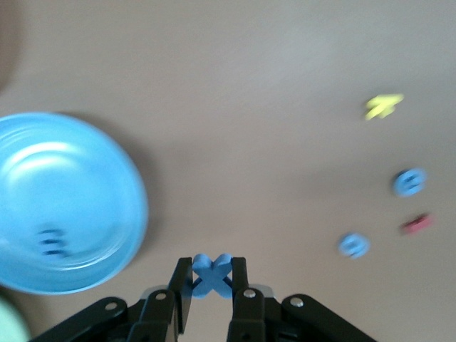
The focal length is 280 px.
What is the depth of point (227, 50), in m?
0.291
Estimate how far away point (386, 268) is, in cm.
37.1
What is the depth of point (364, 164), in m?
0.335
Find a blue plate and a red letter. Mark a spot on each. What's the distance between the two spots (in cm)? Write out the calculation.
Blue plate: pixel (85, 178), depth ≈ 30.2 cm
Red letter: pixel (416, 224), depth ≈ 35.2 cm
Difference in the image plane ≈ 40.3 cm
Depth difference = 35.2 − 30.2 = 5.0 cm
Total distance = √(difference in the image plane² + depth difference²) = √(40.3² + 5.0²) = 40.6 cm
